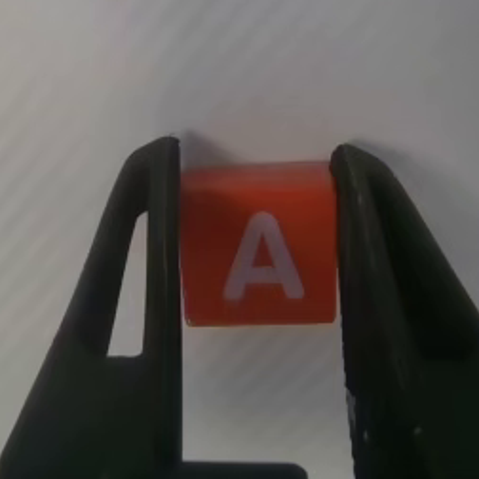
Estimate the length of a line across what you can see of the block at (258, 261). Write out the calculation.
True size ≈ 3.2 cm
Endpoints: (257, 163), (260, 323)
Size in the image = √((260 - 257)² + (323 - 163)²) = 160 px
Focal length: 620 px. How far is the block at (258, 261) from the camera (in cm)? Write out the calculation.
Depth = focal length × true size / size in the image = 620 × 3.2 / 160 = 12.4 cm
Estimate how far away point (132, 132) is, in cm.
12.8
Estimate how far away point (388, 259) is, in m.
0.093
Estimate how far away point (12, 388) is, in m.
0.147
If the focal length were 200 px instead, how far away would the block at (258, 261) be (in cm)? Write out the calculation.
Depth = focal length × true size / size in the image = 200 × 3.2 / 160 = 4.0 cm
